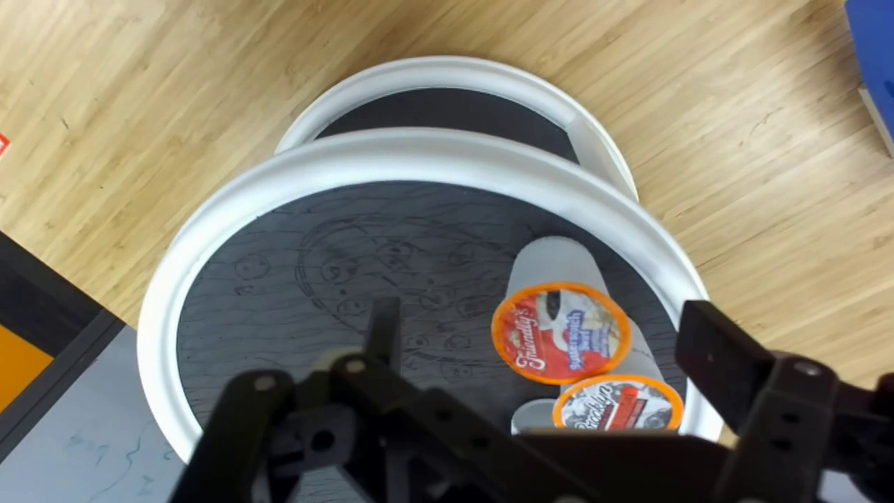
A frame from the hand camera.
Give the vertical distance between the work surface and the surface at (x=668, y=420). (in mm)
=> about 222 mm
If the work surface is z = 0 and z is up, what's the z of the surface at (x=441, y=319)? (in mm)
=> about 174 mm
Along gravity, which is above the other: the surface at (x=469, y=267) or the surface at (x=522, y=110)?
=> the surface at (x=469, y=267)
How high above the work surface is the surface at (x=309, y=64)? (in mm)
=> about 0 mm
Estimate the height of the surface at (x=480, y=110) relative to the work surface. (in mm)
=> about 20 mm
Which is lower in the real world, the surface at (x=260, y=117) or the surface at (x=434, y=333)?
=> the surface at (x=260, y=117)
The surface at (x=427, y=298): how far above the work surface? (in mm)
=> about 175 mm
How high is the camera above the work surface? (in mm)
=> about 366 mm
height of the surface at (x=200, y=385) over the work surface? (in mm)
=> about 178 mm
